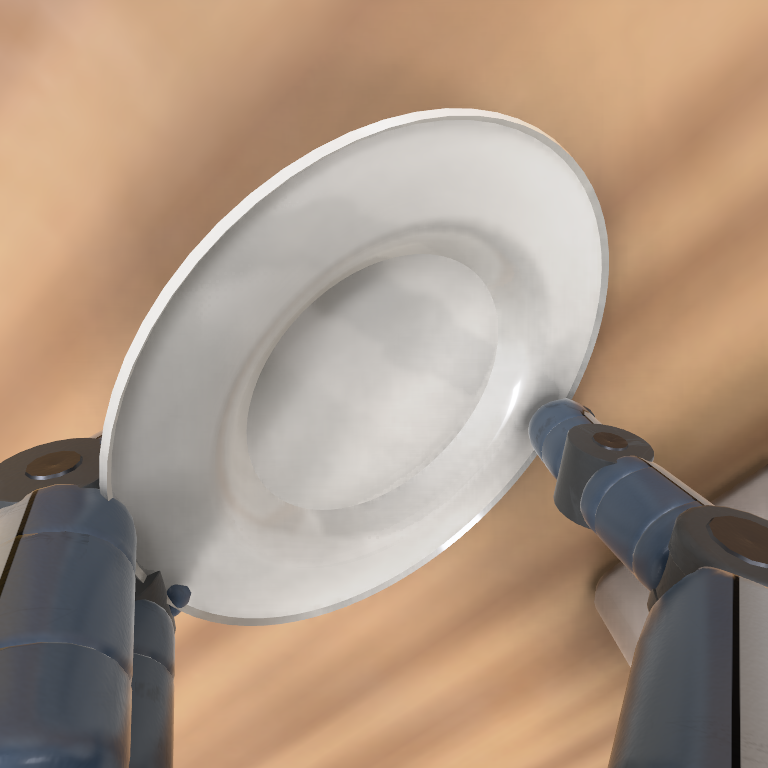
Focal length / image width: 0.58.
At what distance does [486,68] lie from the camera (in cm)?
10.2

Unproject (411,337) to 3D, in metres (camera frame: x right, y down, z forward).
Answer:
(0.006, -0.010, 0.102)

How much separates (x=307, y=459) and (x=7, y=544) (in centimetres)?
5.7

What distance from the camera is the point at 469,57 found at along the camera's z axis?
0.101m

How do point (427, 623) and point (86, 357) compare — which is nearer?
point (86, 357)

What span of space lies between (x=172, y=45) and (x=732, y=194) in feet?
0.449

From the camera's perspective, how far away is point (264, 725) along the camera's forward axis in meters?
0.188

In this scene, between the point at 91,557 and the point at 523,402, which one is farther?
the point at 523,402

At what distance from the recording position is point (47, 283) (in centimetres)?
11.4

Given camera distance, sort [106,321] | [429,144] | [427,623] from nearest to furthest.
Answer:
[429,144] → [106,321] → [427,623]

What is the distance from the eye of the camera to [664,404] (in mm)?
141

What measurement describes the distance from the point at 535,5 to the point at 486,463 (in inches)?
4.36

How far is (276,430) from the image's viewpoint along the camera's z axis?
94 millimetres

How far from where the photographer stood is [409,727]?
196 mm

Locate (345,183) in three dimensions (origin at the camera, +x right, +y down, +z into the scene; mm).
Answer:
(-5, -28, 64)

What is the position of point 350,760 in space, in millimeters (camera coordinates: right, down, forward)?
(-15, 165, 202)

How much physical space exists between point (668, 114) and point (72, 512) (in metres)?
0.143

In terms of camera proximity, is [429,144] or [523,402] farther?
[523,402]

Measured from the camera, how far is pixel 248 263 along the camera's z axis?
6.2cm

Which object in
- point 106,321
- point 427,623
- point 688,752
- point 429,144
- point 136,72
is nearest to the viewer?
point 688,752

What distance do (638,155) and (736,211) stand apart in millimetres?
32

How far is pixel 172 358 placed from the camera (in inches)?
2.47

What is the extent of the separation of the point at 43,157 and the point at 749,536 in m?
0.158
